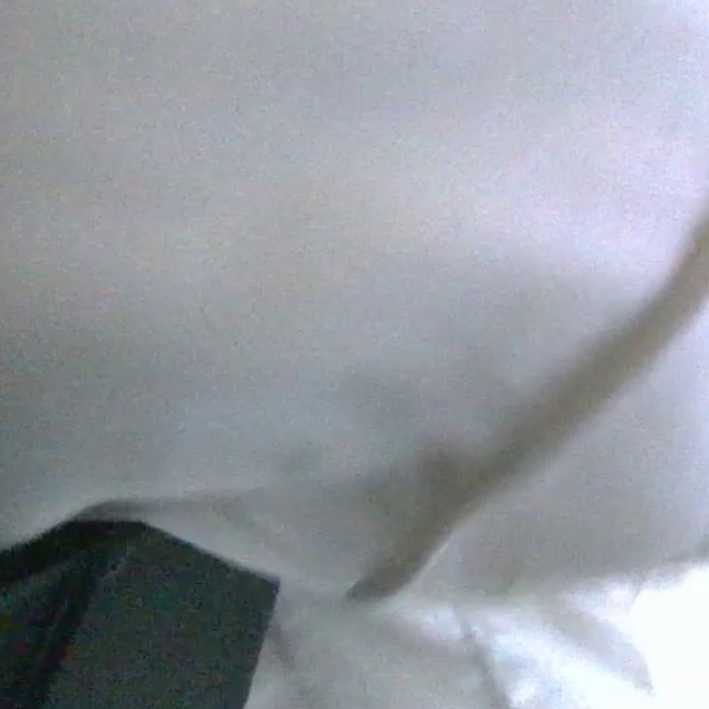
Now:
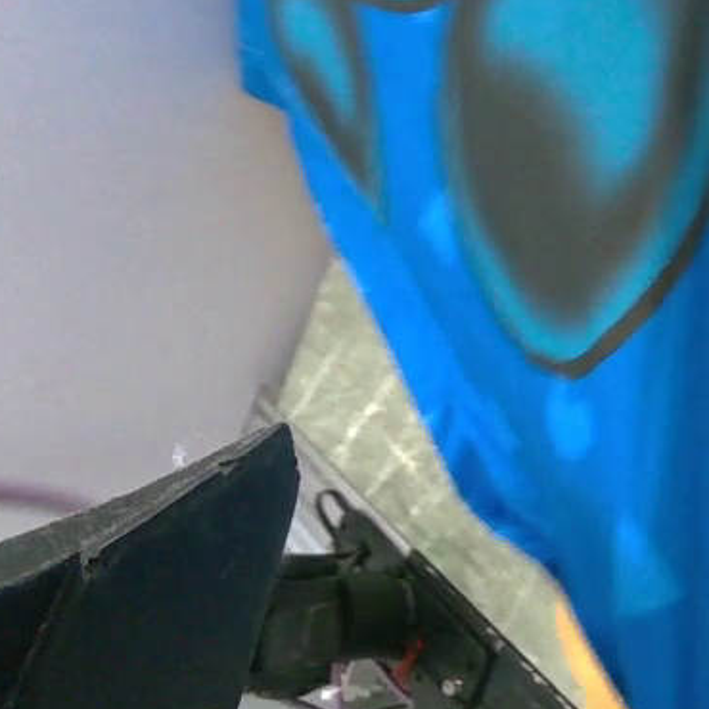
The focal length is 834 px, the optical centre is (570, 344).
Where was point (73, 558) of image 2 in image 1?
on the gripper
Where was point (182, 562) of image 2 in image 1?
on the gripper
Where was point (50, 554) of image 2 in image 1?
on the gripper
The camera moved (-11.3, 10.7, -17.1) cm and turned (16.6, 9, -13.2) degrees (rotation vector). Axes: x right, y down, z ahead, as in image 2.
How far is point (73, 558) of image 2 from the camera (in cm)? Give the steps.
Same point in image 1: it moves with the camera, so can't triangulate
Depth by eye: about 8.8 cm
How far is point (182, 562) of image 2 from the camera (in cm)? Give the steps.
Same point in image 1: it moves with the camera, so can't triangulate
Depth by eye: about 10.6 cm
